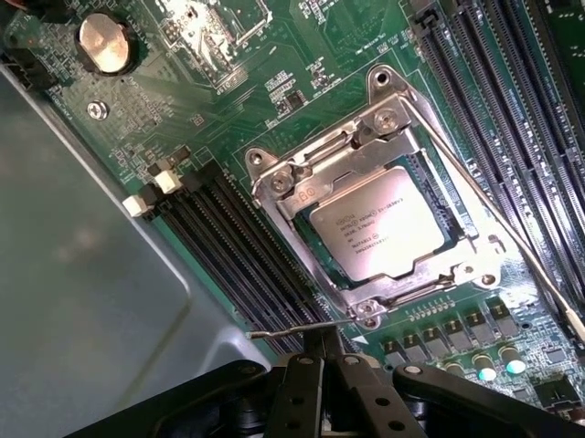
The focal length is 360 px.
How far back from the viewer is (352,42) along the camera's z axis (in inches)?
4.82

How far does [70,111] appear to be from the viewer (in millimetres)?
154

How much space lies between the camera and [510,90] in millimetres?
117

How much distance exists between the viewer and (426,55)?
0.12 metres

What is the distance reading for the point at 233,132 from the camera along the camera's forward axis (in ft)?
0.47

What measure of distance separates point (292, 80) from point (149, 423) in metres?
0.11

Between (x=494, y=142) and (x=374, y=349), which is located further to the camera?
(x=374, y=349)

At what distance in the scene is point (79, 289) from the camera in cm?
13.1

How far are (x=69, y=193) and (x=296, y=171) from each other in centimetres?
9.3

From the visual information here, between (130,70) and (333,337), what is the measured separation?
0.426ft

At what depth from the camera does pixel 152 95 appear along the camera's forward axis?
0.473 feet

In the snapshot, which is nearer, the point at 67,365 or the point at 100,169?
the point at 67,365

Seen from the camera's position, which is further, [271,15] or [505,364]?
[505,364]

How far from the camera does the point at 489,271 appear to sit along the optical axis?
149mm

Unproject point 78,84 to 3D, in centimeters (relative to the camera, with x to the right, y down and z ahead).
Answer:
(-8.9, -5.8, 14.8)

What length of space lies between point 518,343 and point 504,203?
7.5 centimetres

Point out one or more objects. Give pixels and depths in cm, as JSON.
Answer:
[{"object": "thin retention lever", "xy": [494, 210], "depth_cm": 13.6}, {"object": "motherboard", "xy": [274, 72], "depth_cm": 13.2}]

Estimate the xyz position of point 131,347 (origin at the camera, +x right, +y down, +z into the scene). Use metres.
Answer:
(-0.062, 0.048, 0.137)
